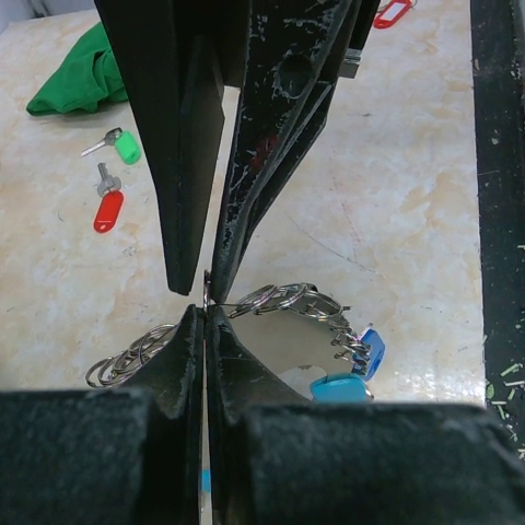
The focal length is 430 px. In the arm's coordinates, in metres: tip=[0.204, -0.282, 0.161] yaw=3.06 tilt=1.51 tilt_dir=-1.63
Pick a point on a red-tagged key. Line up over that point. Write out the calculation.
Red-tagged key: pixel (109, 207)
Spot straight below the gripper: (283, 430)
Error right in the picture: about -0.143 m
Error up in the picture: about 0.213 m
Picture right, in the arm's axes = (cos(yaw), sin(yaw)) = (cos(3.06), sin(3.06)) = (-0.997, 0.082)
Picture up, in the arm's axes = (-sin(yaw), cos(yaw)) = (-0.082, -0.997)
Move = error right * picture right + error up * picture up = -0.143 * (-0.997, 0.082) + 0.213 * (-0.082, -0.997) = (0.125, -0.224) m
New position = tip + move = (0.204, -0.282) + (0.125, -0.224) = (0.329, -0.506) m
Distance to move = sqrt(0.125^2 + (-0.224)^2) = 0.257 m
Lined up already (within 0.02 m)? 0.257 >= 0.02, so no
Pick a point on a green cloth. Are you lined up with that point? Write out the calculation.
Green cloth: pixel (85, 81)
Spot straight below the gripper: (283, 430)
Error right in the picture: about -0.166 m
Error up in the picture: about 0.361 m
Picture right, in the arm's axes = (cos(yaw), sin(yaw)) = (cos(3.06), sin(3.06)) = (-0.997, 0.082)
Picture up, in the arm's axes = (-sin(yaw), cos(yaw)) = (-0.082, -0.997)
Move = error right * picture right + error up * picture up = -0.166 * (-0.997, 0.082) + 0.361 * (-0.082, -0.997) = (0.136, -0.374) m
New position = tip + move = (0.204, -0.282) + (0.136, -0.374) = (0.340, -0.656) m
Distance to move = sqrt(0.136^2 + (-0.374)^2) = 0.398 m
Lined up (within 0.02 m)? 0.398 >= 0.02, so no
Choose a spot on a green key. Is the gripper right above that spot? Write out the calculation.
Green key: pixel (127, 147)
Spot straight below the gripper: (283, 430)
Error right in the picture: about -0.130 m
Error up in the picture: about 0.288 m
Picture right, in the arm's axes = (cos(yaw), sin(yaw)) = (cos(3.06), sin(3.06)) = (-0.997, 0.082)
Picture up, in the arm's axes = (-sin(yaw), cos(yaw)) = (-0.082, -0.997)
Move = error right * picture right + error up * picture up = -0.130 * (-0.997, 0.082) + 0.288 * (-0.082, -0.997) = (0.106, -0.298) m
New position = tip + move = (0.204, -0.282) + (0.106, -0.298) = (0.310, -0.580) m
Distance to move = sqrt(0.106^2 + (-0.298)^2) = 0.316 m
Lined up (within 0.02 m)? 0.316 >= 0.02, so no
